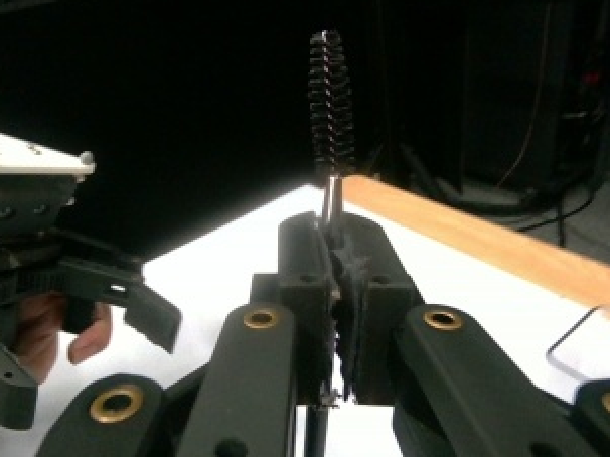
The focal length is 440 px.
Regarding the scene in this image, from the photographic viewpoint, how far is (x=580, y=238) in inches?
57.64

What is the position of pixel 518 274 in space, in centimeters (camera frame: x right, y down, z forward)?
(23.0, 5.0, 48.4)

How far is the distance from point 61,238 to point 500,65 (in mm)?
1487

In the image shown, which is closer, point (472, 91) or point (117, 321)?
point (117, 321)

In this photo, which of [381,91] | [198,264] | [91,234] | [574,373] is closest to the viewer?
[574,373]

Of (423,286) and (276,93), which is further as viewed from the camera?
(276,93)

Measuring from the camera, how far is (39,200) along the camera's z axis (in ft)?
0.78

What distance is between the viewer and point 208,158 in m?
1.24

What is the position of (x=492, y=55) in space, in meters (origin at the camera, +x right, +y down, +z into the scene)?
(0.590, -0.548, 1.411)

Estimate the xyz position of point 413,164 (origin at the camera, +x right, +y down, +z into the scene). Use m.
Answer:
(0.388, -0.231, 1.596)

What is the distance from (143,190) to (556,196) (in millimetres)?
1415

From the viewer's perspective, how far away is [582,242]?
1.45 metres

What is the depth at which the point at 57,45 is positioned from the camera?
3.024 ft

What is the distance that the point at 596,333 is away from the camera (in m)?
0.38

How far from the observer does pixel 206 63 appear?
1.14 meters

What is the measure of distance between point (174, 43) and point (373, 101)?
2.338 feet

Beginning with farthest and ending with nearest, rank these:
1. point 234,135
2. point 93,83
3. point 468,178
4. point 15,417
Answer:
point 468,178
point 234,135
point 93,83
point 15,417

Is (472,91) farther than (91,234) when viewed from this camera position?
Yes

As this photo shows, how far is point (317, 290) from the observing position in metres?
0.08

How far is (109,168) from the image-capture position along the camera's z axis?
1074 mm

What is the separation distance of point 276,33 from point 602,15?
1.05m

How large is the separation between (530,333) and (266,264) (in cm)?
29.1

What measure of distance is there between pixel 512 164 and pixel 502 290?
1.31 m
